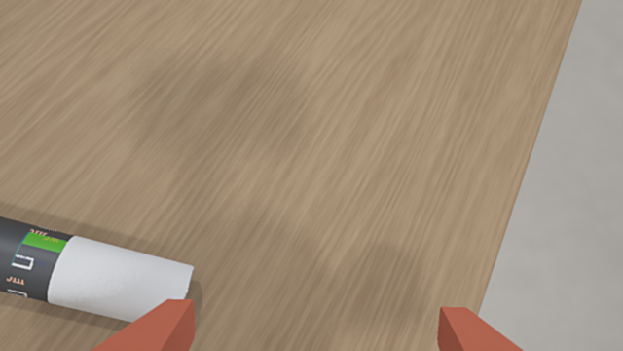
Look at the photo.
Could you estimate how far the battery @ (x=86, y=272) is from the camera? No need to be exact. Answer: It's about 5 inches away.
which one closer to camera, the point at (x=422, y=5) or the point at (x=606, y=106)? Answer: The closer one is the point at (x=422, y=5).
distance camera the point at (x=371, y=314)
No need to be exact. Answer: It's 7 inches away.
What's the range from the camera to the point at (x=605, y=208)? No need to be exact. Answer: Roughly 60 inches from the viewpoint.
